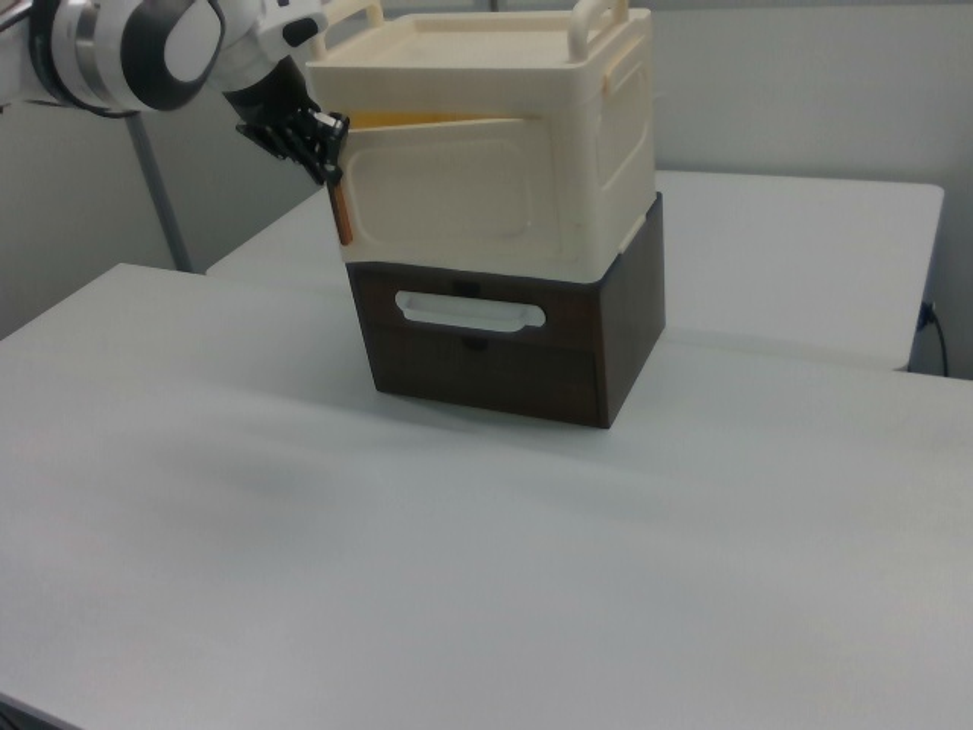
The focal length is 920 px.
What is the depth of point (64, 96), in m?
0.770
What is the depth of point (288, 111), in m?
0.898
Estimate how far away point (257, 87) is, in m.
0.869
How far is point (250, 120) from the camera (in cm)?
90.3
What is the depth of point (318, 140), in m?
0.968
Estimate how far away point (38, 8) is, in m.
0.746
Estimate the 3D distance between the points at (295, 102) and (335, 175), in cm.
12.1
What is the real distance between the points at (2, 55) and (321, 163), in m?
0.327
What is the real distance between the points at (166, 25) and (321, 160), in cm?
27.5
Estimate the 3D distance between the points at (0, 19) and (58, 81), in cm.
6.5
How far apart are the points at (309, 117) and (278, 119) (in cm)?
3.3
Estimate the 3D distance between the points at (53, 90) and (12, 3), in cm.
7.7
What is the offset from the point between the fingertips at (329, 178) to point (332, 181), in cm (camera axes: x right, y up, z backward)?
0.6, -0.7, 1.7
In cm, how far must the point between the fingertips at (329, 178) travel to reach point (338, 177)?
2.4
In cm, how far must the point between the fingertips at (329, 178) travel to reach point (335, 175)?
2.5
